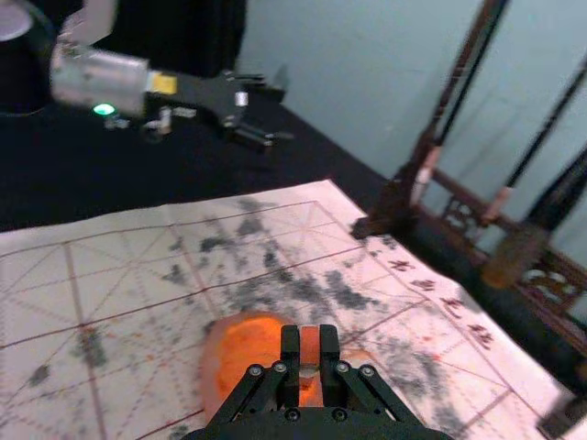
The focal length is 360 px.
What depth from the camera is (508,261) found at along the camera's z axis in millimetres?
301

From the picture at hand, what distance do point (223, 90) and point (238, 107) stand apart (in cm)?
2.8

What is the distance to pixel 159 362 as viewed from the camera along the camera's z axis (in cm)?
26.3

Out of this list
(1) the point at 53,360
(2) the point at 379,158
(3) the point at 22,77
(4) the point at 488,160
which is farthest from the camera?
(2) the point at 379,158

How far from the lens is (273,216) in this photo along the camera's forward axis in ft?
1.458

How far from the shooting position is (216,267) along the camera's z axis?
1.161ft

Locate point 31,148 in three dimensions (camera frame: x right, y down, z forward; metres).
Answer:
(-0.327, -0.090, 0.451)

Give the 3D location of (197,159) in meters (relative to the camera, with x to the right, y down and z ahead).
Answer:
(-0.134, -0.086, 0.516)

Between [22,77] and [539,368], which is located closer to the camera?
[22,77]

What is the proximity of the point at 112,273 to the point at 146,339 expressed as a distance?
0.260 feet

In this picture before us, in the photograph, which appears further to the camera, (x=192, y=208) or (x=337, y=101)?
(x=337, y=101)

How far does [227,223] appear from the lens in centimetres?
41.6

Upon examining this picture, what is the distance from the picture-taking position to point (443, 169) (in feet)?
1.670

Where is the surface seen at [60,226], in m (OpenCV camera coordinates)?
(-0.227, 0.007, 0.354)

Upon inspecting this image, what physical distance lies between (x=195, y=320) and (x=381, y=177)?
0.398 meters

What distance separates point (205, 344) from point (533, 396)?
275mm

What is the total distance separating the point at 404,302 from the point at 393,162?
284mm

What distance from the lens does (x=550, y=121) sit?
27.8cm

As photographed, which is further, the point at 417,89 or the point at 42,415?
the point at 417,89

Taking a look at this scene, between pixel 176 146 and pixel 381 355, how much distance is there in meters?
0.405

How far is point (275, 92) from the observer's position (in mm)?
408

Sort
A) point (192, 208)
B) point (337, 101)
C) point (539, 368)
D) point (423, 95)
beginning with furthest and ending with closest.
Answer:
point (337, 101) → point (423, 95) → point (192, 208) → point (539, 368)

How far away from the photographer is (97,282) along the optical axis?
0.309 metres
